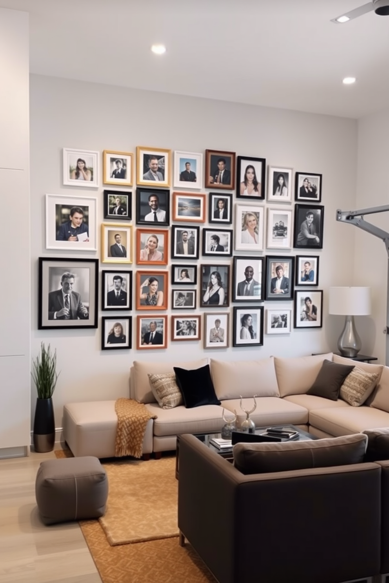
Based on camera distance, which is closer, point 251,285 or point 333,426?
point 333,426

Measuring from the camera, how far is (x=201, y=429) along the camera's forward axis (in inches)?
187

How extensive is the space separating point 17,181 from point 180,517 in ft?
9.14

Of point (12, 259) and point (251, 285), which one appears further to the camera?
point (251, 285)

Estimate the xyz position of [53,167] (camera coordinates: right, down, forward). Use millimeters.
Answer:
(-1288, -1131, 5098)

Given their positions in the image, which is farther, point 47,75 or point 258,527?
point 47,75

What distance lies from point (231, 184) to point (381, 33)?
210 cm

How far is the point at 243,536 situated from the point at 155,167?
3.83 m

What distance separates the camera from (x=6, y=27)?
13.6ft

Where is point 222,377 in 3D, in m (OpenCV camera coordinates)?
(0.27, 0.82, 5.35)

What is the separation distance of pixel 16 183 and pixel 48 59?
1.18 metres

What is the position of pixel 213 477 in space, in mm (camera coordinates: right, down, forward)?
(91, 888, 2668)

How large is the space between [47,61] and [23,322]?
7.32 feet

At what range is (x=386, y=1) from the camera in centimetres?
302

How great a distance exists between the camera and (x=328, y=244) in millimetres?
6301

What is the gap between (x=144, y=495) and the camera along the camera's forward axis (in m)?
3.93

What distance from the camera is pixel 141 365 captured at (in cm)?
516

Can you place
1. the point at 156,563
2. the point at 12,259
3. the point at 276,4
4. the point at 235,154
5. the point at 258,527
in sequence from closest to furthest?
1. the point at 258,527
2. the point at 156,563
3. the point at 276,4
4. the point at 12,259
5. the point at 235,154

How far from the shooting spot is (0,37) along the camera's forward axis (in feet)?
13.7

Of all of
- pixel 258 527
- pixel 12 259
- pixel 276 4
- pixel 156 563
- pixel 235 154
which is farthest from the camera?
pixel 235 154

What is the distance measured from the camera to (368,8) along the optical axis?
305 centimetres

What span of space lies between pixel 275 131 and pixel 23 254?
3052 millimetres

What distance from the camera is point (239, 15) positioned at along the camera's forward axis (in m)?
3.85
